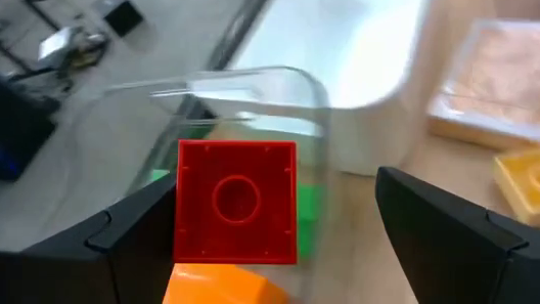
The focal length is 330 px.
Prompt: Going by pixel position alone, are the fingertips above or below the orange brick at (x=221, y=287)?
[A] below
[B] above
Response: B

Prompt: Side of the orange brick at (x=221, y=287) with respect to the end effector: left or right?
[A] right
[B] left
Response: B

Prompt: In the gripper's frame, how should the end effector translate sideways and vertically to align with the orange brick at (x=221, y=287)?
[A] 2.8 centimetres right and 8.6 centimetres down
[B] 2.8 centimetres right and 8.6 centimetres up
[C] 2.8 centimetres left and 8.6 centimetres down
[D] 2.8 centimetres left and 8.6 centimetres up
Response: C

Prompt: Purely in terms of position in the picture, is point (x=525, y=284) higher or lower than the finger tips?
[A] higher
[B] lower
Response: B

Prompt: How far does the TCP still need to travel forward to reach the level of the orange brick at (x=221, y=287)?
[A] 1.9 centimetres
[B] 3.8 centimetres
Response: B

